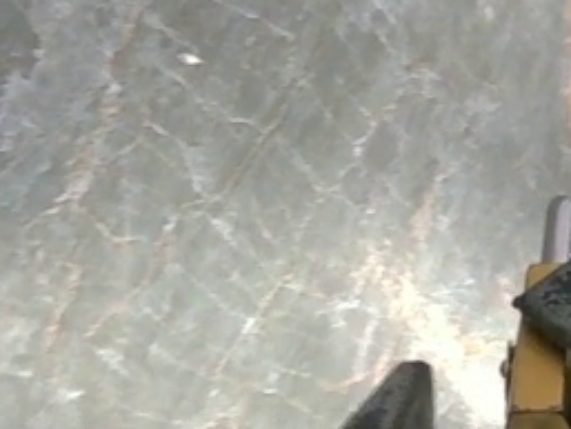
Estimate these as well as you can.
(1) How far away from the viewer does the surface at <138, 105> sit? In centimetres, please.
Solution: I'd estimate 26.4 cm.
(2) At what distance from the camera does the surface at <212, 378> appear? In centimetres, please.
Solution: About 28.3 cm.
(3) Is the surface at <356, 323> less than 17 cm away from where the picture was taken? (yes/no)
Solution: no
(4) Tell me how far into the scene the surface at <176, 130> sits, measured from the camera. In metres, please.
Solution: 0.272 m, roughly.
